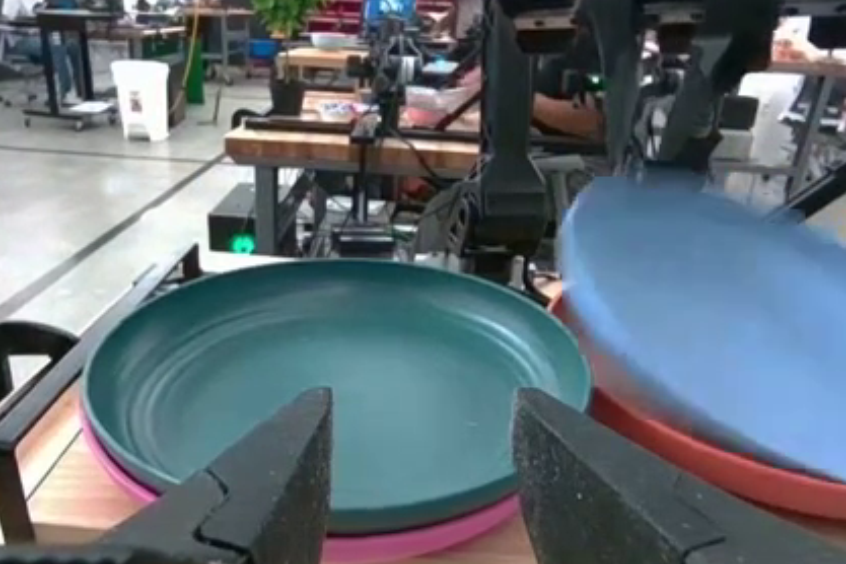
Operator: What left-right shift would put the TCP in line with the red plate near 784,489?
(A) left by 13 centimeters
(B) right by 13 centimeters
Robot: B
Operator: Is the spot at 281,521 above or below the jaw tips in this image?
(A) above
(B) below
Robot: B
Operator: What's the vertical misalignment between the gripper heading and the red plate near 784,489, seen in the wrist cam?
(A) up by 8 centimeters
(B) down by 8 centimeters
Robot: B
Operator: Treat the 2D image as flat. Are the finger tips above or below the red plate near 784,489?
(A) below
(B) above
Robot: B
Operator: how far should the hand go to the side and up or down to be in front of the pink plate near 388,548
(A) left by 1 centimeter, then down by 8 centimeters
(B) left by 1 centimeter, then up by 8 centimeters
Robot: A
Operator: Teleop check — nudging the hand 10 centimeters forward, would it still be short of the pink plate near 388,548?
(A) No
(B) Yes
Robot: A
